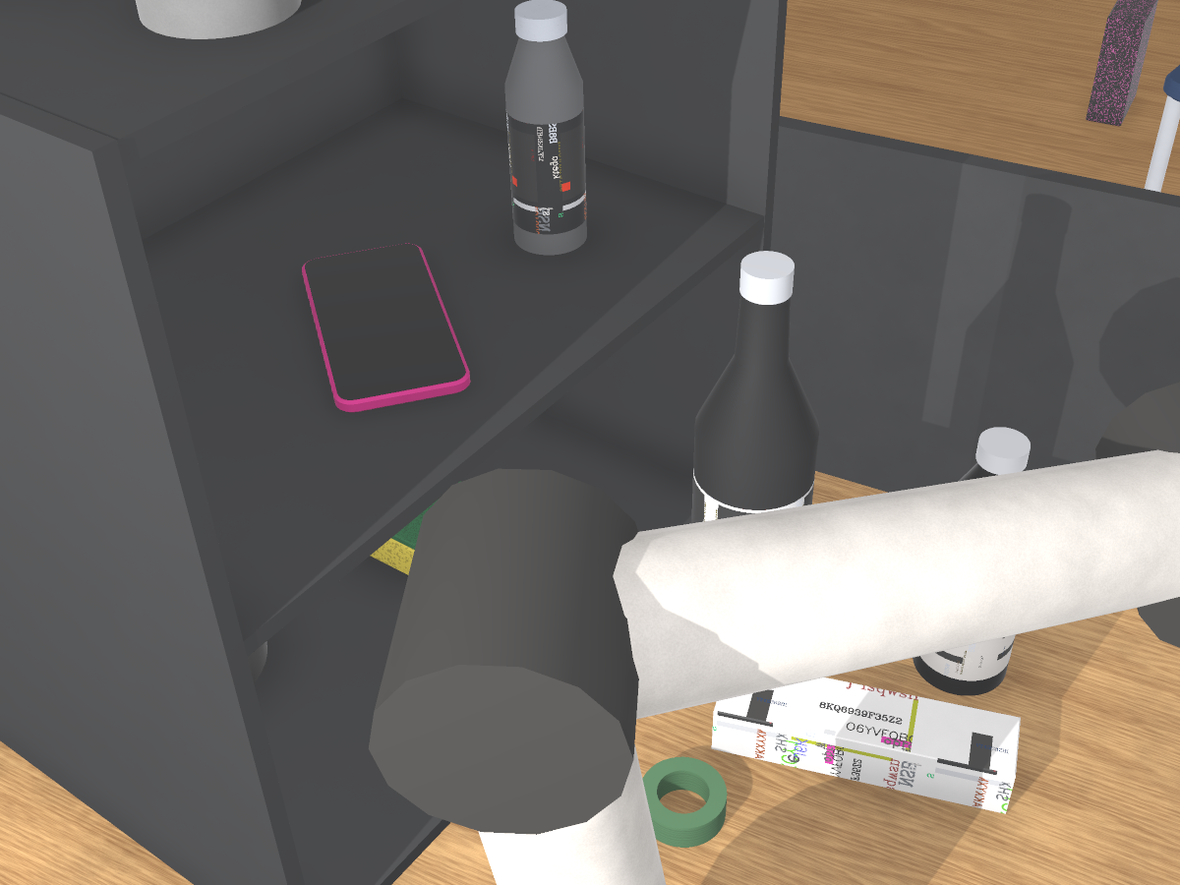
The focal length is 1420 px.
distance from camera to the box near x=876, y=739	0.868 m.
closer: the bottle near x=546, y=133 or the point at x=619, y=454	The bottle near x=546, y=133.
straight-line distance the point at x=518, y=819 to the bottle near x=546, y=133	0.476 m.
